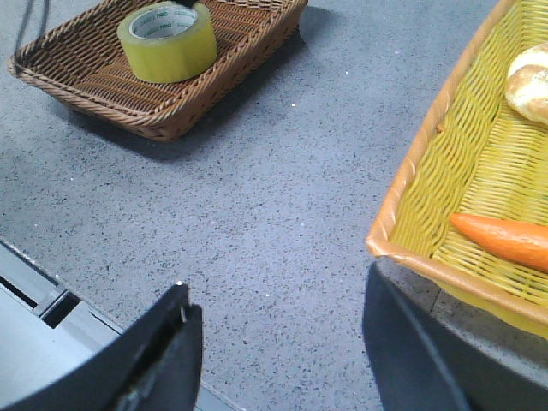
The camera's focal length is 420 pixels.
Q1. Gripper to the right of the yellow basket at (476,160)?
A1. no

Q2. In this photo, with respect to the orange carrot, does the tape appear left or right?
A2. left

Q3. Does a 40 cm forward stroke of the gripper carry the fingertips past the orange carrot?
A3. yes

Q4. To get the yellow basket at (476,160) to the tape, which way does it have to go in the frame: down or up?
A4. up

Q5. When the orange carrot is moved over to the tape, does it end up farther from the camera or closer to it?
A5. farther

